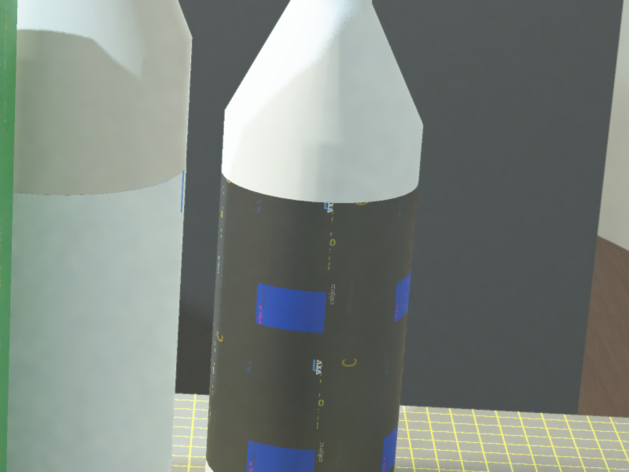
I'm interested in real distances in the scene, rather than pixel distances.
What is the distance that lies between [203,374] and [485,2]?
0.857 ft

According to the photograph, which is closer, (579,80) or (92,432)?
(92,432)

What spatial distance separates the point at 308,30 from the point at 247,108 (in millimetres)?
33

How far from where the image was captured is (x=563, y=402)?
45.65 inches

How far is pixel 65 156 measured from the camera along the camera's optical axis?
1.747 feet

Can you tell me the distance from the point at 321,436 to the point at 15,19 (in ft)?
0.739

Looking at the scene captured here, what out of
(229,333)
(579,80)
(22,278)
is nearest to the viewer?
(22,278)

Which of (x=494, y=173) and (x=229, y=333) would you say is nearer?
(x=229, y=333)

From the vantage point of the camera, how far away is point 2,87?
0.489 meters

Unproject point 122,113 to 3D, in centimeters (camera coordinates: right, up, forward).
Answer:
(-5.0, 3.2, 53.6)

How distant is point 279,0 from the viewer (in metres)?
1.088

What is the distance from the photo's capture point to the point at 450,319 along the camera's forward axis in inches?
45.02

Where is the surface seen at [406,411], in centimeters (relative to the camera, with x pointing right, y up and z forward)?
(3.7, -6.9, 81.1)

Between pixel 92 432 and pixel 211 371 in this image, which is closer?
pixel 92 432

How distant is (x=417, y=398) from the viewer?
3.796 ft

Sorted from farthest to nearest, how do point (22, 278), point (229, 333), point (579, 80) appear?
point (579, 80)
point (229, 333)
point (22, 278)

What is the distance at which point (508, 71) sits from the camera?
3.617 ft

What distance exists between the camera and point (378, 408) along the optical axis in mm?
689

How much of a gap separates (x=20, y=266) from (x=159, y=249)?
40 mm

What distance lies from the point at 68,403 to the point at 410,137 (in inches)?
6.66

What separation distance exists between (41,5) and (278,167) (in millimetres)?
148

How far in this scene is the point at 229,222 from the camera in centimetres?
67.7

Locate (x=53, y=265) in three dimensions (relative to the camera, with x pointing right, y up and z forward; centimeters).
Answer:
(-6.9, -0.8, 54.1)
